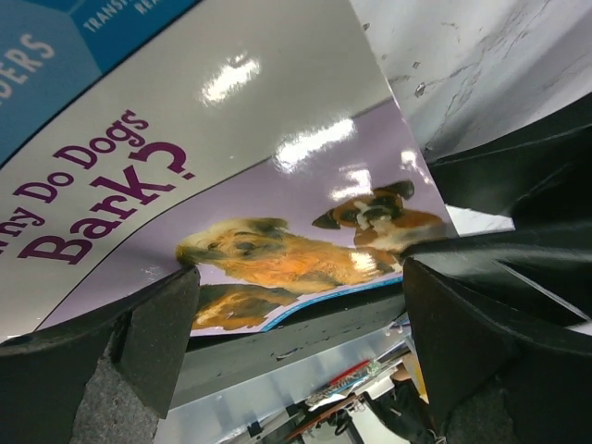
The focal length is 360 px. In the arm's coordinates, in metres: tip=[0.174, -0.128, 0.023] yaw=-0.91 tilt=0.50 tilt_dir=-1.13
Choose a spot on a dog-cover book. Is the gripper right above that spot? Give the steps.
Dog-cover book: at (245, 152)
Where the gripper would land: (287, 251)
Offset right in the image ≈ -0.008 m
Offset up in the image ≈ 0.061 m
Image right, in the arm's axes = (cos(yaw), sin(yaw)) = (cos(-0.91), sin(-0.91)) = (0.614, -0.790)
Image up, in the arm's axes = (-sin(yaw), cos(yaw)) = (0.790, 0.614)
Move = offset right × image right + offset up × image up = -0.008 × (0.614, -0.790) + 0.061 × (0.790, 0.614) = (0.043, 0.044) m
Target = tip + move = (0.174, -0.128) + (0.043, 0.044) = (0.217, -0.084) m
Length of the move = √(0.043² + 0.044²) = 0.062 m
Lined up (within 0.02 m)? 0.062 ≥ 0.02, so no
